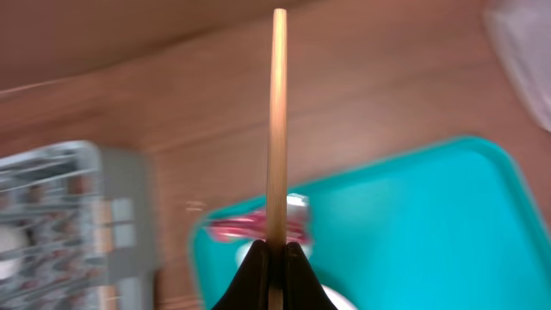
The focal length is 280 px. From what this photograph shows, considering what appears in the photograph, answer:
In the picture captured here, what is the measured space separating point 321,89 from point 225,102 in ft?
0.47

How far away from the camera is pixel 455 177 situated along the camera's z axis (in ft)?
1.16

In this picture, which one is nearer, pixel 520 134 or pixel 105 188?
pixel 105 188

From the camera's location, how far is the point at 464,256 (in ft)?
1.11

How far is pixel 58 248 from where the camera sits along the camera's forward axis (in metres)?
0.39

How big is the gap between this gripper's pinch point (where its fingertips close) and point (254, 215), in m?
0.28

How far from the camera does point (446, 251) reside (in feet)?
1.12

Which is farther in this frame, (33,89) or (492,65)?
(33,89)

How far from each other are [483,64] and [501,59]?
0.91 inches

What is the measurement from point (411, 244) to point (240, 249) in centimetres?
22.0

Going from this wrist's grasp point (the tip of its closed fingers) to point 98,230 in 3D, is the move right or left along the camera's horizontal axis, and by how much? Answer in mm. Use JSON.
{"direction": "left", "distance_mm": 189}

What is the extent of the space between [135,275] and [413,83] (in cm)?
43.6

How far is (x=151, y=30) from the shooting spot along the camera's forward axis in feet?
1.29

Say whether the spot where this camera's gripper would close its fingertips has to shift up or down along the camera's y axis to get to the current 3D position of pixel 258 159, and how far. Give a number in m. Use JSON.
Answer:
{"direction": "up", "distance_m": 0.028}

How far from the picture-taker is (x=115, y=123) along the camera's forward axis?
0.44m

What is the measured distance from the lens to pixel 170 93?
17.14 inches

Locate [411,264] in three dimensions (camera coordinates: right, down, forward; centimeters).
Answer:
(16.7, 13.5, 34.6)

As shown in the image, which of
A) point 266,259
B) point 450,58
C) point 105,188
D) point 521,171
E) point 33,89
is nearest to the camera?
point 266,259

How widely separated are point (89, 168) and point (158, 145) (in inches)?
4.66

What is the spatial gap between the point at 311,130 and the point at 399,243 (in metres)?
0.19

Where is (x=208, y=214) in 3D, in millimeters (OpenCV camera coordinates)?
(-96, 83, 396)

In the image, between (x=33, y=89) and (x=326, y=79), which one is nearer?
(x=326, y=79)

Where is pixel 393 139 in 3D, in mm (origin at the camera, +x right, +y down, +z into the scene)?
(157, -23, 375)

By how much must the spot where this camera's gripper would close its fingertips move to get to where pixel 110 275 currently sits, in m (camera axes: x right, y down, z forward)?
(-0.176, 0.094, 0.200)

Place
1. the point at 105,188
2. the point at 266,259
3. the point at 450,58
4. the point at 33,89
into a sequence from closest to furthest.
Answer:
the point at 266,259, the point at 105,188, the point at 450,58, the point at 33,89

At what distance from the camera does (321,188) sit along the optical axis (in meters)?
0.37

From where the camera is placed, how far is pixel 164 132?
42.7 cm
